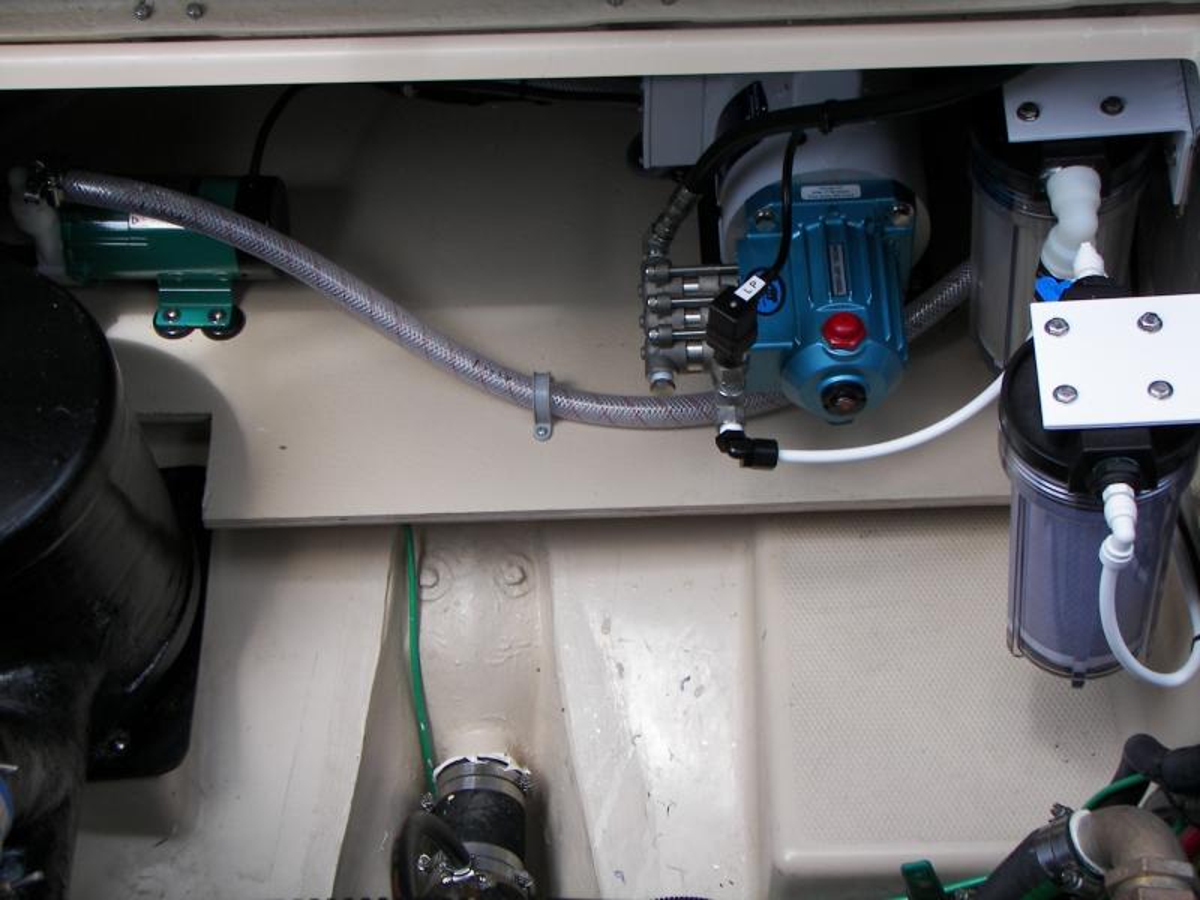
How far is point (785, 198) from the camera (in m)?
1.848
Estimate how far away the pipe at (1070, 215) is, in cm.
164.9
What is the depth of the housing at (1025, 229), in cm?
179.1
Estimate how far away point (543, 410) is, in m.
1.992
